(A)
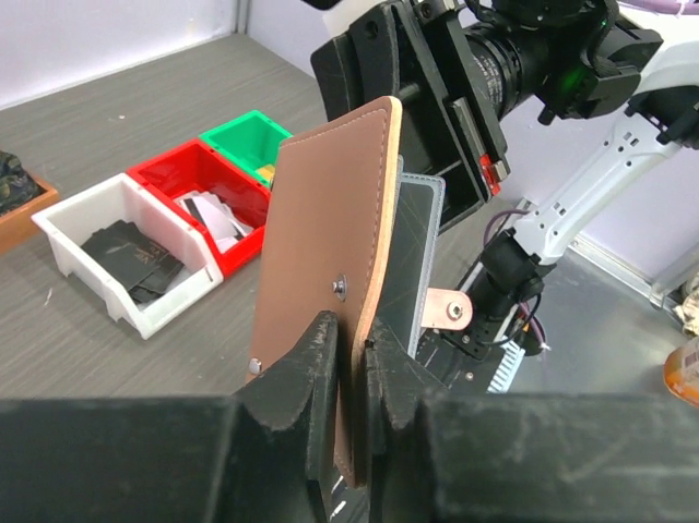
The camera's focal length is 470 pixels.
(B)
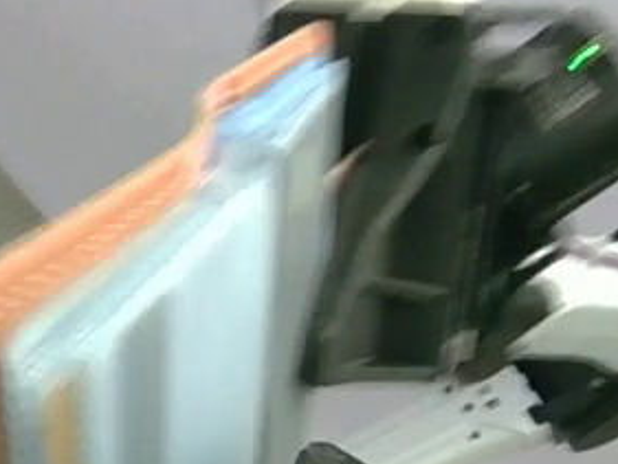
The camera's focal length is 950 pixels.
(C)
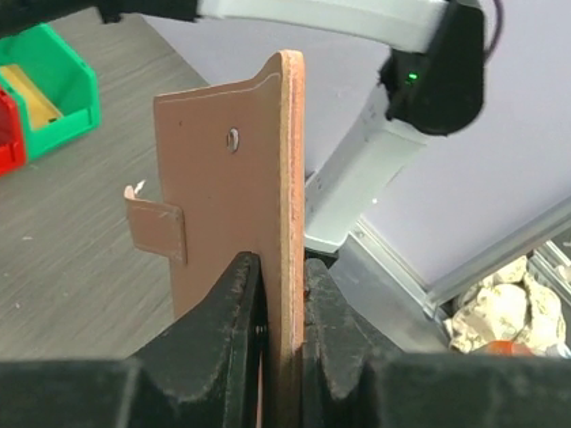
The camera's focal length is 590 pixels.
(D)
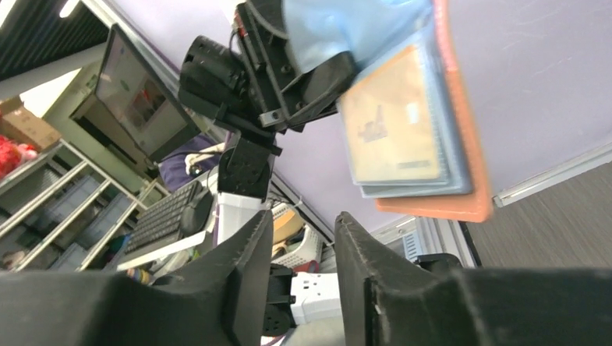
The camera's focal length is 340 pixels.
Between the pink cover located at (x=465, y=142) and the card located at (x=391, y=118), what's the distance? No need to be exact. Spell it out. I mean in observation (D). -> four centimetres
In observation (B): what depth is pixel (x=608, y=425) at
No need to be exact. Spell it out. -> fifty-six centimetres
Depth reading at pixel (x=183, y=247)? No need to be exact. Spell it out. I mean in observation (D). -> sixty-two centimetres
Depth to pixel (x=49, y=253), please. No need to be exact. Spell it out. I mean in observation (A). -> fifty-nine centimetres
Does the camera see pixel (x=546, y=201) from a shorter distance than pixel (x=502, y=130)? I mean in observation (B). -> no
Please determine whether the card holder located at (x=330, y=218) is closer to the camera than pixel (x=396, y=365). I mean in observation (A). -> no
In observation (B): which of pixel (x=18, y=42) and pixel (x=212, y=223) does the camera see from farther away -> pixel (x=18, y=42)
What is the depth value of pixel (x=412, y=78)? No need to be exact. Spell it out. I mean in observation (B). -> twenty-six centimetres
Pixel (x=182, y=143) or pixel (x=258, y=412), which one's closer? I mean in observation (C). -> pixel (x=258, y=412)
